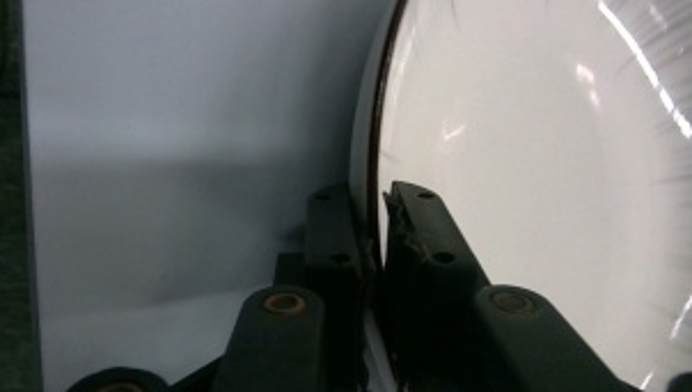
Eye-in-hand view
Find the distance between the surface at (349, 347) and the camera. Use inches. 3.1 inches
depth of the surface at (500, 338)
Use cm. 6.3 centimetres
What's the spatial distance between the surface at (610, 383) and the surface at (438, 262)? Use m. 0.028 metres
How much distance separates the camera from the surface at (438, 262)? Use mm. 76 millimetres
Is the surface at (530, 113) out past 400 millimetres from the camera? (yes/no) no
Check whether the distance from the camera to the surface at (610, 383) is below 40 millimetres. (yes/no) no
